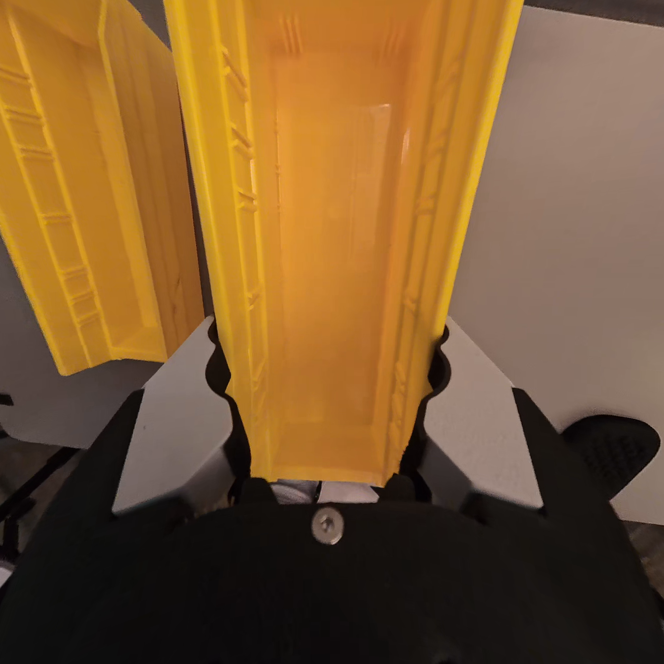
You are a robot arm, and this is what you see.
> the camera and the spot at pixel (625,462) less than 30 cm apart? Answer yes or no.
No.
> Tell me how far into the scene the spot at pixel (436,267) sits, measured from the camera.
11.8 cm.
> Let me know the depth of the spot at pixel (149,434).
7.1 cm.
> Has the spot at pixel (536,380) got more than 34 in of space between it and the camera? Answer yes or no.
No.
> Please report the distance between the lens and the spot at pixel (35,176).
21.6 cm.
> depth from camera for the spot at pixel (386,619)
4.0 cm.
